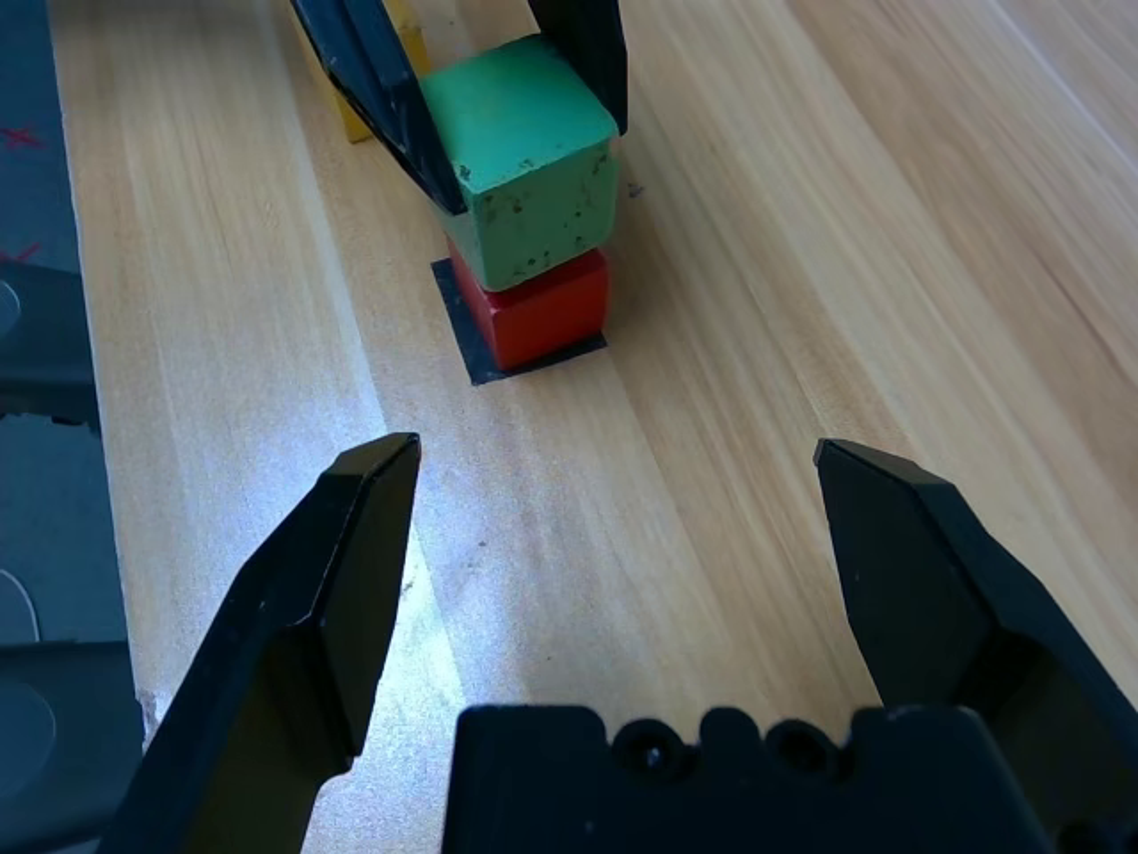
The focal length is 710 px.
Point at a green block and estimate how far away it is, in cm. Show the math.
Location: (527, 132)
Edge pixels: (481, 56), (563, 261)
Size in pixels = sqrt((563 - 481)**2 + (261 - 56)**2) = 221 px
True size ~ 5.5 cm
Distance from the camera = focal length * true size / size in pixels = 710 * 5.5 / 221 = 17.7 cm
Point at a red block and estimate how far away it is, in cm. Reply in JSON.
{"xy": [555, 310], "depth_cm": 22.2}
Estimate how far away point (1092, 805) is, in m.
0.069
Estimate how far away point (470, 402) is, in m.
0.240
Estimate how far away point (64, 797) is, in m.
0.308
